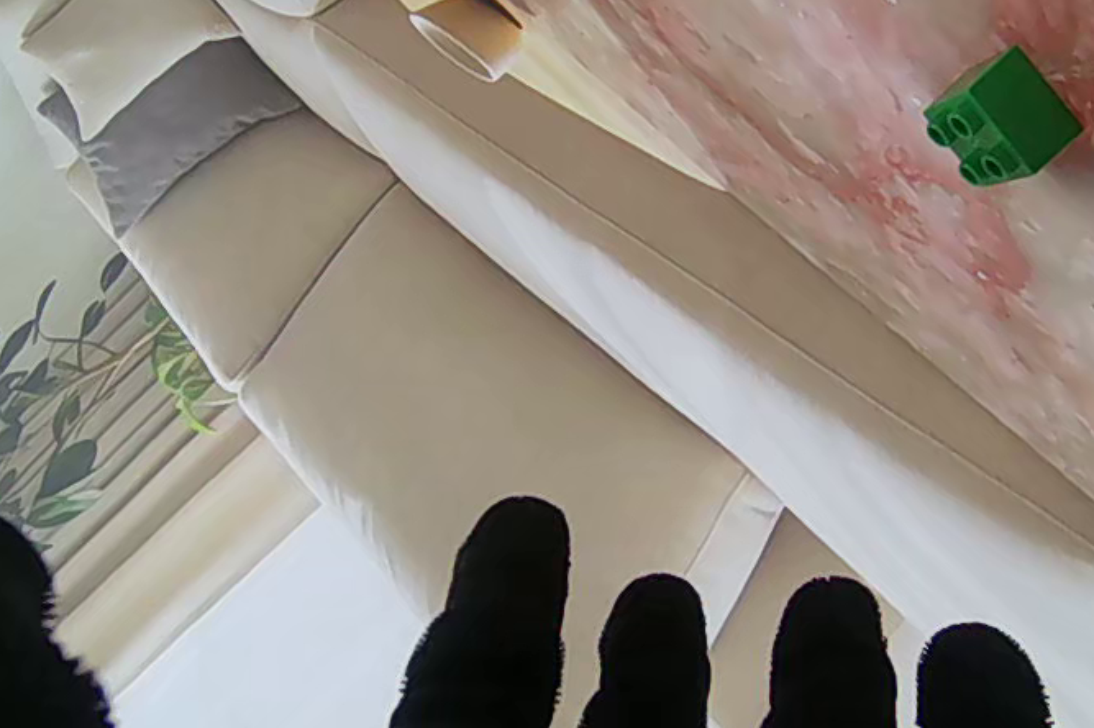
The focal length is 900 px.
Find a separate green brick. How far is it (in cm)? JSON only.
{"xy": [999, 118], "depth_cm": 24.8}
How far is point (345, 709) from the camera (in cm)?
59.7
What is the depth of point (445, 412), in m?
0.623
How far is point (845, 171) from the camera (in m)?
0.405
